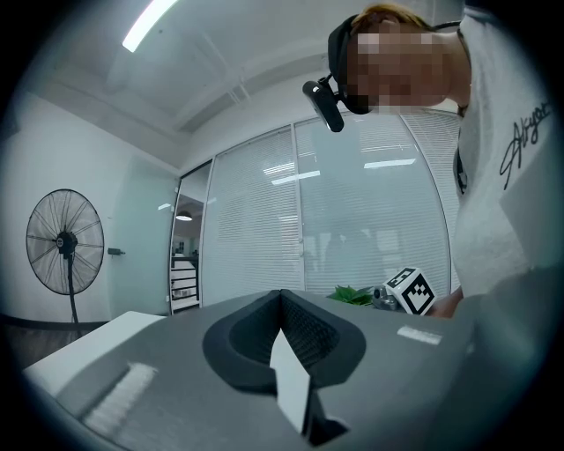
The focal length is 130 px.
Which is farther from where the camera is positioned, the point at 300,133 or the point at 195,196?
the point at 195,196

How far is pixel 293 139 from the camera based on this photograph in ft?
3.807

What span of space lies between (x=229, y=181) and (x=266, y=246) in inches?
34.07

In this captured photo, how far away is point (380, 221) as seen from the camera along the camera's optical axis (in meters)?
0.788

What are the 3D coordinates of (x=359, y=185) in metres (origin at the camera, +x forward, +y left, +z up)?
(0.883, -0.562, 0.288)

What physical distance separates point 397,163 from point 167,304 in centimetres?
322.9

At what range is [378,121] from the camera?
0.897 m

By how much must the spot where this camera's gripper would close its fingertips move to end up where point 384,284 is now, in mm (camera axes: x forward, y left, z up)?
(99, -190, -65)

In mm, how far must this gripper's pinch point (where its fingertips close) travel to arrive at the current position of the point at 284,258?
895

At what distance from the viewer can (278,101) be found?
1388 millimetres

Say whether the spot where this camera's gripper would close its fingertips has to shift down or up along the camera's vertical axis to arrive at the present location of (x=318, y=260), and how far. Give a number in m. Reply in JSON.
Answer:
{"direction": "down", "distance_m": 0.197}

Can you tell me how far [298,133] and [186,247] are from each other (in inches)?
96.59

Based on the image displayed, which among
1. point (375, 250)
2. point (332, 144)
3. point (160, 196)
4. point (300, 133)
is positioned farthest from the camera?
point (160, 196)

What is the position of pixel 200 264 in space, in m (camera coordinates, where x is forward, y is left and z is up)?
(1.296, 0.903, -0.444)

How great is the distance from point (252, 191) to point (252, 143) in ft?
2.163

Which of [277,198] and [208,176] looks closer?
[277,198]

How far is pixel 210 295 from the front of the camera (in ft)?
3.864

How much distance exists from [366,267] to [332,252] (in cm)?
24.7

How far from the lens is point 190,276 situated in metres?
2.083

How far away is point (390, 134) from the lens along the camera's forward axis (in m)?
0.839

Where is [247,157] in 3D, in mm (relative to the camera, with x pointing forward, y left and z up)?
(1361, 394, 747)

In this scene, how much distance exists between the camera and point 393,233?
2.432 ft

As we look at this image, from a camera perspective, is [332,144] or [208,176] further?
[208,176]

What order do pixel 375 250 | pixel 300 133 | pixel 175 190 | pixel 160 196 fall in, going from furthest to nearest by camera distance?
pixel 175 190 > pixel 160 196 > pixel 300 133 > pixel 375 250

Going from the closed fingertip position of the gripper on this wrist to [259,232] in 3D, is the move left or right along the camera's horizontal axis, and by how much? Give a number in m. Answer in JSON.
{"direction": "left", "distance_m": 0.203}

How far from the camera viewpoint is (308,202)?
100.0 centimetres

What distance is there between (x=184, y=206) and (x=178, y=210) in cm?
14.0
